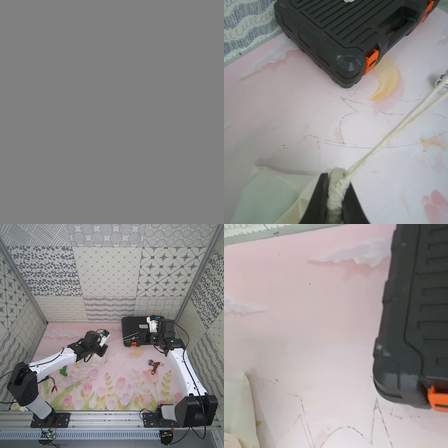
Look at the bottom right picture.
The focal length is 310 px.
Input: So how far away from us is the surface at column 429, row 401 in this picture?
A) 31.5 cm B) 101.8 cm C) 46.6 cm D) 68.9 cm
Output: A
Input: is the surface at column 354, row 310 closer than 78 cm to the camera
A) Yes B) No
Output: A
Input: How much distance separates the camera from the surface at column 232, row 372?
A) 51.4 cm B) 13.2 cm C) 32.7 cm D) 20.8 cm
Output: A
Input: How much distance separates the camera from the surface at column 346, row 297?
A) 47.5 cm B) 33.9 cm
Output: A
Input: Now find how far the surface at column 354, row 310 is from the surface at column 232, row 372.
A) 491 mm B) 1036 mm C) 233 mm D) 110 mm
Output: C
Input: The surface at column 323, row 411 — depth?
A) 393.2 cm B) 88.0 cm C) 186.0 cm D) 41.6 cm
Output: D
